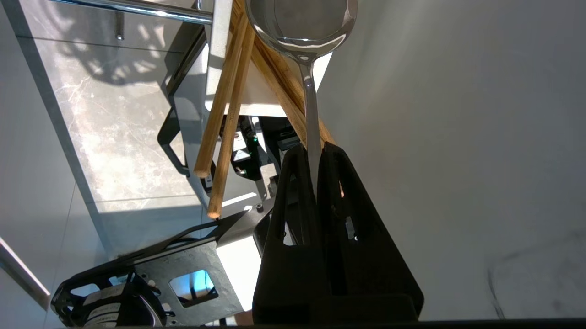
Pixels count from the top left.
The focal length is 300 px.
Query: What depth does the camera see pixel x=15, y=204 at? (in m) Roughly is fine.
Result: 0.53 meters
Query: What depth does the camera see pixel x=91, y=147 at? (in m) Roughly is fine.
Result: 0.90 meters
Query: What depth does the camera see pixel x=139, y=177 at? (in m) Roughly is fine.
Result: 1.04 meters
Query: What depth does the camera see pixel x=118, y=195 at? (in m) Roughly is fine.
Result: 1.08 meters
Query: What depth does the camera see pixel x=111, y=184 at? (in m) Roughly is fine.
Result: 1.04 meters
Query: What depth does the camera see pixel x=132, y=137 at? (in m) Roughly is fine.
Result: 0.92 meters
